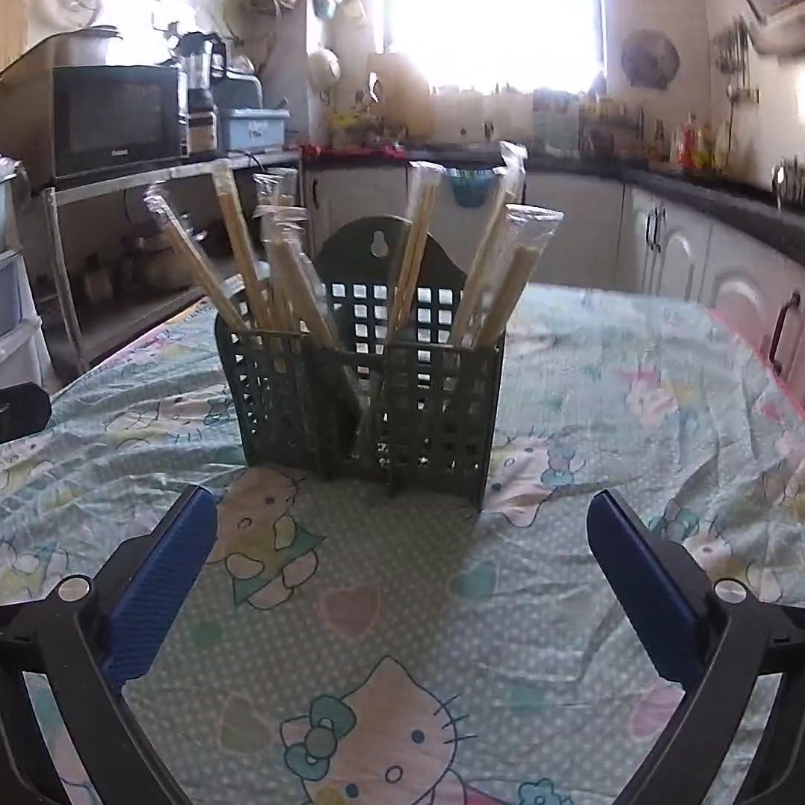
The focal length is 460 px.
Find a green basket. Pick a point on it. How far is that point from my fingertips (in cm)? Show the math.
Where the fingertips would meet: at (405, 493), depth ≈ 12.9 cm
Green basket: at (428, 392), depth ≈ 25.7 cm
Forward = object depth − fingertip depth = 25.7 − 12.9 = 12.8 cm
Right of the fingertips ≈ 1.4 cm
Down from the fingertips ≈ -2.2 cm
Total distance = √(forward² + right² + down²) = √(12.8² + 1.4² + (-2.2)²) = 13.1 cm
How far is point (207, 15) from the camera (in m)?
1.376
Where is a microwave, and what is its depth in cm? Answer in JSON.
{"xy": [92, 119], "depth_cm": 73.5}
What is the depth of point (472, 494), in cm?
28.3
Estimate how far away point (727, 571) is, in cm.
20.4
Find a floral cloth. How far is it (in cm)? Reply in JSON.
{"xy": [370, 670], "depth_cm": 18.0}
